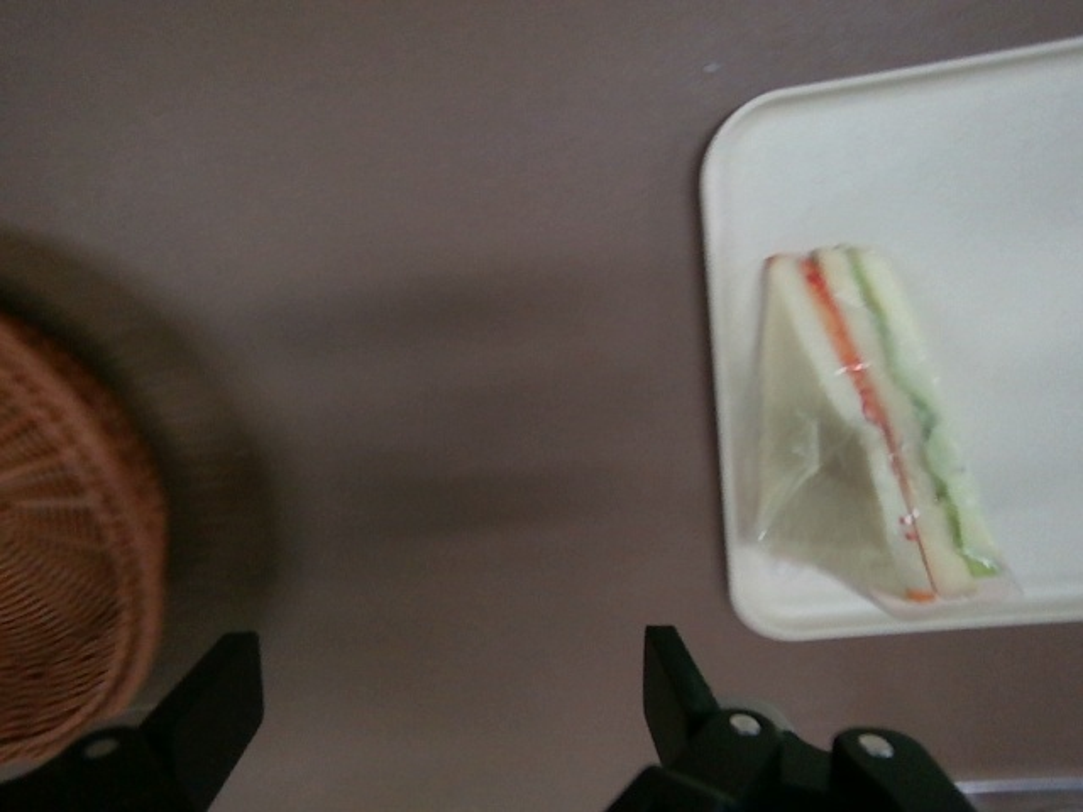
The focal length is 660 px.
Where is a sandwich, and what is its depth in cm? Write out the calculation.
Pixel: (867, 482)
Endpoints: (775, 255), (898, 599)
Size in pixels = √((898 − 775)² + (599 − 255)²) = 365 px
True size ≈ 15.3 cm
Depth = focal length × true size / size in pixels = 660 × 15.3 / 365 = 27.7 cm
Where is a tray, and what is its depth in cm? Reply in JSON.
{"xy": [945, 164], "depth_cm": 27.6}
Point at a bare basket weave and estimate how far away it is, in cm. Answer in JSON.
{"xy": [70, 418], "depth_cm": 28.5}
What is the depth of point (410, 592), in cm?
37.0
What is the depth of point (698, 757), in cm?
9.7
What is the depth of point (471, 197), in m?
0.297
